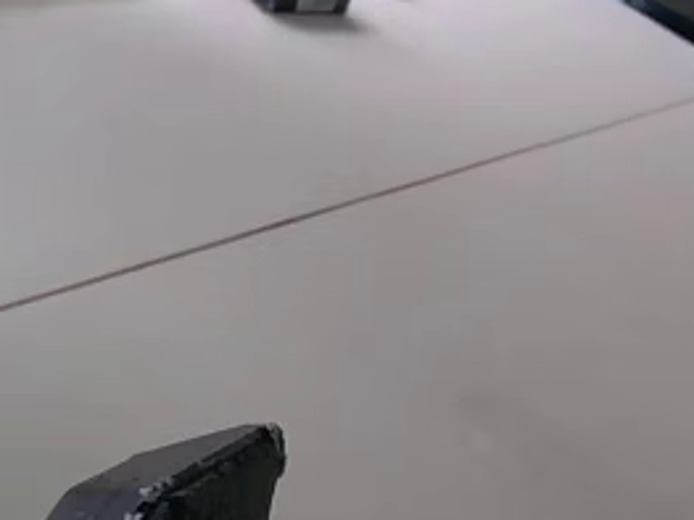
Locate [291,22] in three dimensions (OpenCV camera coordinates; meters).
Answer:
(-0.023, -0.106, 0.499)

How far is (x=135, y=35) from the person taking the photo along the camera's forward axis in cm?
43.4

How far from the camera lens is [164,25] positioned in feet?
1.486

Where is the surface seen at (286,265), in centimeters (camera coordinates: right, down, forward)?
(-1.7, 0.2, 33.1)

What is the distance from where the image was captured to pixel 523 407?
30.4 centimetres

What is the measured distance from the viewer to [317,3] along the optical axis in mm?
514

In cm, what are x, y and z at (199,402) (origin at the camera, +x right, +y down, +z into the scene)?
(-3.6, 3.6, 26.8)

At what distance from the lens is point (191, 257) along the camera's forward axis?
32.0 centimetres

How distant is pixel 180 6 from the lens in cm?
47.3

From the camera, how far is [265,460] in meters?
0.101

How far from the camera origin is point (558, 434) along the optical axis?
299mm

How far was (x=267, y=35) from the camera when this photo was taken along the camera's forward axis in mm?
478
